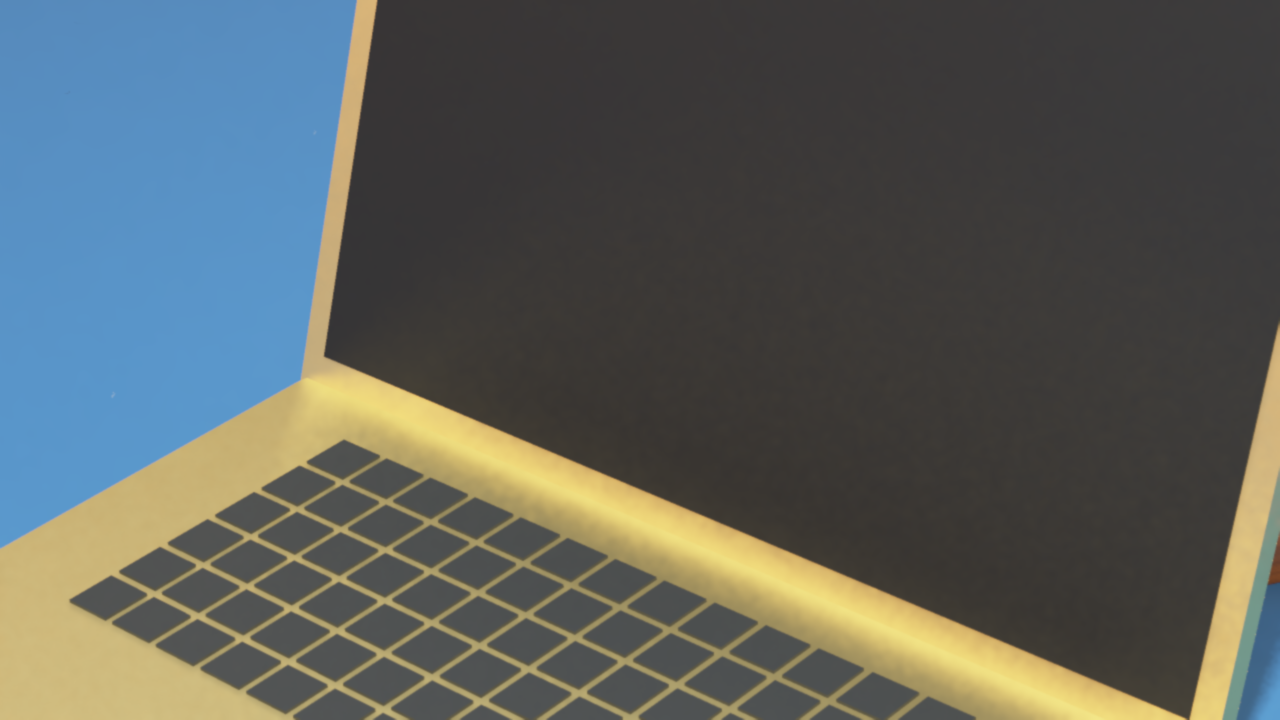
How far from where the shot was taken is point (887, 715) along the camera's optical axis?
0.896 meters

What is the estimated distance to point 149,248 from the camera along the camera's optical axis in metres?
1.188

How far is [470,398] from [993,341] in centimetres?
19.6

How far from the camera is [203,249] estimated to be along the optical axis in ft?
3.887

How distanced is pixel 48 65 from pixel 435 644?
1.561ft

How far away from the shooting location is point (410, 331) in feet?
3.423

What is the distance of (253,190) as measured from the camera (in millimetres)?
1223

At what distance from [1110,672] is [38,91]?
58.8 centimetres

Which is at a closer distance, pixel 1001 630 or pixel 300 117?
pixel 1001 630

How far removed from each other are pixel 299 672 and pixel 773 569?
139 mm

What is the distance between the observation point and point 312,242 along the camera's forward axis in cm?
118.5

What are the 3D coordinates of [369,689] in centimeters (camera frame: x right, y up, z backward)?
(-7.5, -9.1, -92.1)

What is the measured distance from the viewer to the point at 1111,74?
2.856ft

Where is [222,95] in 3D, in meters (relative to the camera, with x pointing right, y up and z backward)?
(-0.162, 0.103, -1.297)

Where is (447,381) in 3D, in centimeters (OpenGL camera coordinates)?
(-6.0, -0.7, -103.5)

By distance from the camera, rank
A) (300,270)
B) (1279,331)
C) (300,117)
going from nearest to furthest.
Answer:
(1279,331), (300,270), (300,117)

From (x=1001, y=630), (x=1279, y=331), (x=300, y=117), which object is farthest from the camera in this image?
(x=300, y=117)

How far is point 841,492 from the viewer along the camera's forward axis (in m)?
0.940

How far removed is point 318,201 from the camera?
1.213 meters

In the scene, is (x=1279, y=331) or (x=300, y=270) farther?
(x=300, y=270)

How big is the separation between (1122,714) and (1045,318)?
0.352 feet

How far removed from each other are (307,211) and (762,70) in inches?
12.02

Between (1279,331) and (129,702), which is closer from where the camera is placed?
(1279,331)
